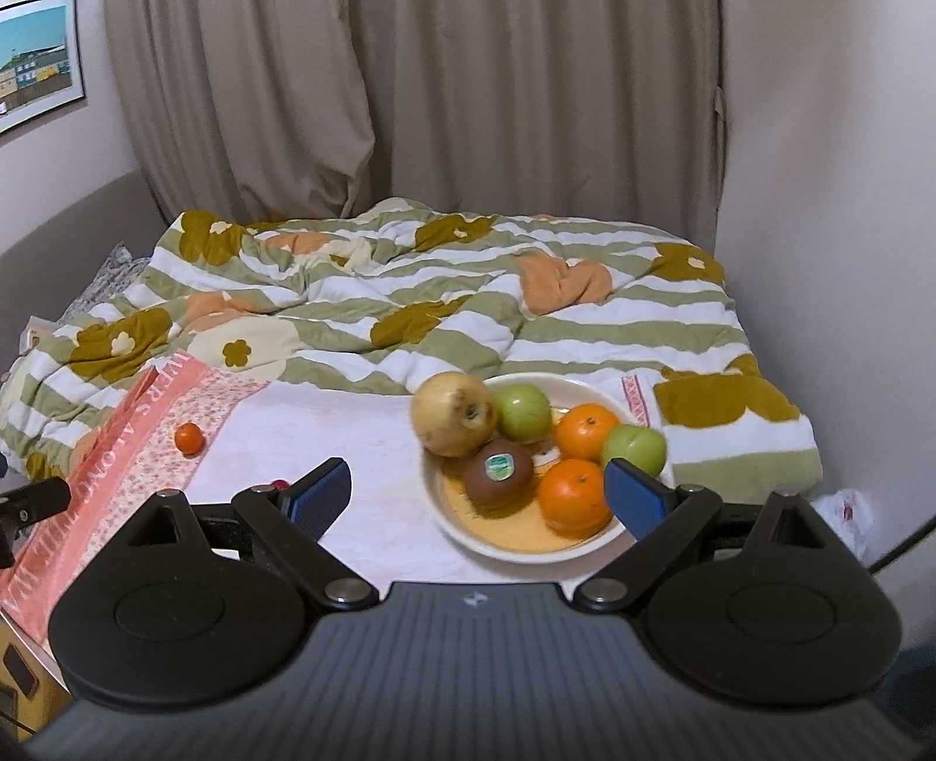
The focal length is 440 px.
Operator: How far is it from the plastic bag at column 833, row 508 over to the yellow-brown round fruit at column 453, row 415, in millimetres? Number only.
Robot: 704
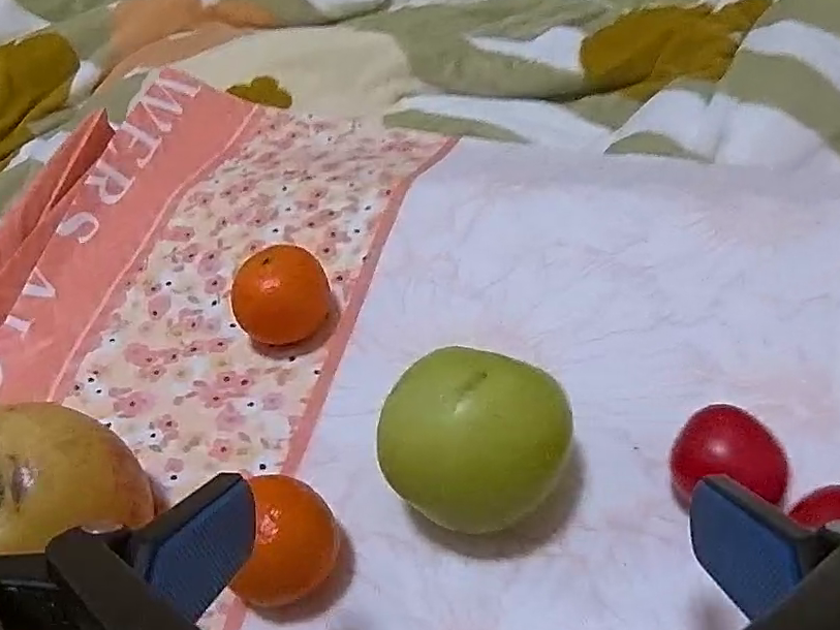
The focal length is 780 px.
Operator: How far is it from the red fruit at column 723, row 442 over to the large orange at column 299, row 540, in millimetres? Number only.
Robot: 117
